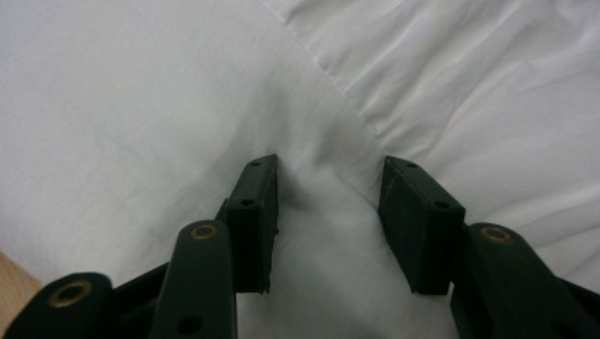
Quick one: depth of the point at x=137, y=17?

17.5 cm

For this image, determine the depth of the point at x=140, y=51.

16.9 cm

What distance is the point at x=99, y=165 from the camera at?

15.2 cm

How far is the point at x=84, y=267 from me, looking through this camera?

14.1 cm

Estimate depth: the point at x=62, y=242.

14.5 cm

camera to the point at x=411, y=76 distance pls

13.9 cm

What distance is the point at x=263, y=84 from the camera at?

15.5 cm

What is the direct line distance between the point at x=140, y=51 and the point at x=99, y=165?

6.7 cm

